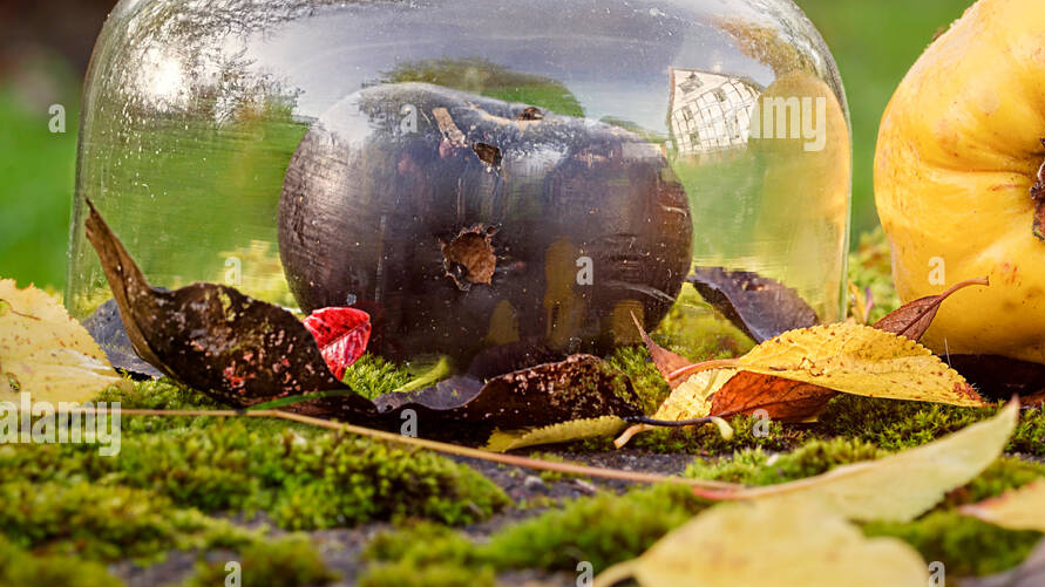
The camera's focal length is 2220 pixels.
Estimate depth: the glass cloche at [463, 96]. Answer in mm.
Around 442 millimetres
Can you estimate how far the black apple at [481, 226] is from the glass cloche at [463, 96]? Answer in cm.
Around 2.8 centimetres
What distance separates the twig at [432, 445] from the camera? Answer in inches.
Around 15.6 inches
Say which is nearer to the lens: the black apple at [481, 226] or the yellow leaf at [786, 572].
The yellow leaf
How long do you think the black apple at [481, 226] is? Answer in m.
Around 0.081 metres
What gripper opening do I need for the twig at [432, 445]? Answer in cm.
Around 0.2 centimetres
